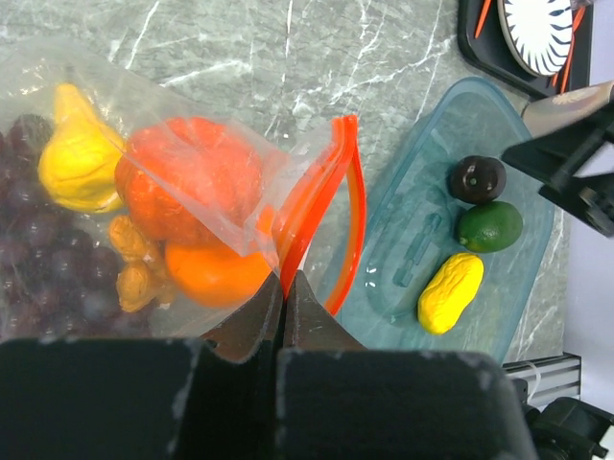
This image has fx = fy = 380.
viewer distance to the zip-top bag near (143,192): 215 millimeters
range to the surface at (483,348): 537 millimeters
estimated depth of the surface at (29,382): 31 millimeters
the surface at (544,346) depth (from camera): 632 millimeters
depth gap the surface at (442,47) vs the surface at (286,133): 117 millimeters
line length the surface at (483,348) to the zip-top bag near (143,192): 512 millimeters
the surface at (286,133)–the surface at (457,277) distance: 263 millimeters
